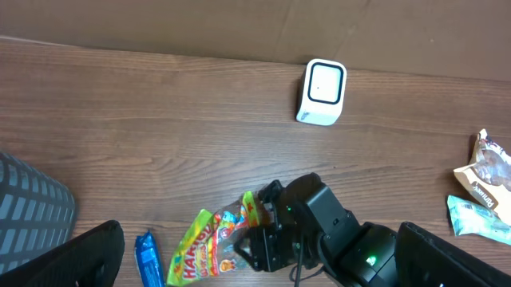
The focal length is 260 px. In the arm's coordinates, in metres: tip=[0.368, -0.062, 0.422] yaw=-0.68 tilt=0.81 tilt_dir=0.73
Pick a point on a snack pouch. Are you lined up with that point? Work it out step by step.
Snack pouch: pixel (204, 257)
Where the gripper would land, going straight down: (219, 236)
Error right in the image ~ -0.022 m
Error up in the image ~ -0.035 m
Image right, in the arm's axes = (cos(yaw), sin(yaw)) = (cos(-0.68), sin(-0.68)) = (0.778, -0.629)
Image up, in the arm's axes = (-sin(yaw), cos(yaw)) = (0.629, 0.778)
Move = error right * image right + error up * image up = -0.022 * (0.778, -0.629) + (-0.035) * (0.629, 0.778) = (-0.039, -0.013) m
Goal = tip + move = (0.368, -0.062) + (-0.039, -0.013) = (0.329, -0.075) m
Distance to move = sqrt((-0.039)**2 + (-0.013)**2) = 0.041 m
Lined up (within 0.02 m)? 0.041 >= 0.02, so no
